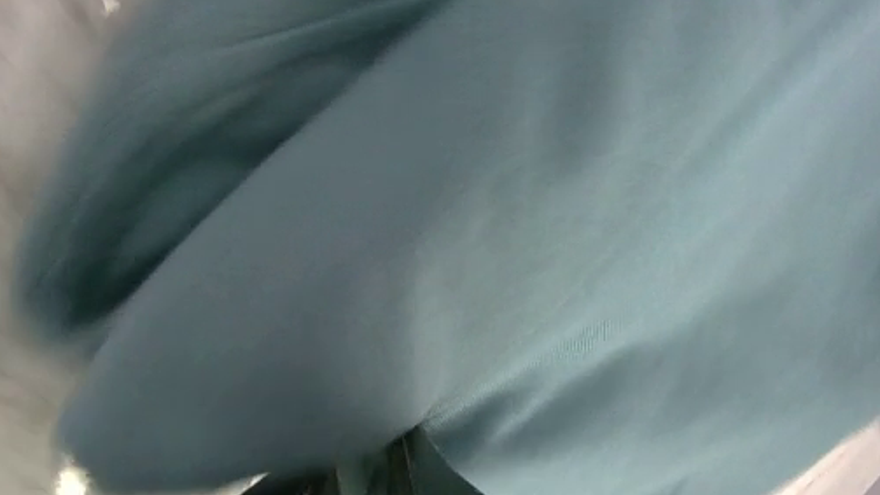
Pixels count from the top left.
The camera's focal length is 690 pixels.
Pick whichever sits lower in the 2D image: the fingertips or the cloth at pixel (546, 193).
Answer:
the fingertips
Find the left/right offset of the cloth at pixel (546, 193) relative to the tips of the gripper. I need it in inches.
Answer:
right 1.4 in
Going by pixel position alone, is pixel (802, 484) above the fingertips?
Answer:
no
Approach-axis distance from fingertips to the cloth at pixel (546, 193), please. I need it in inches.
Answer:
approximately 1.0 in
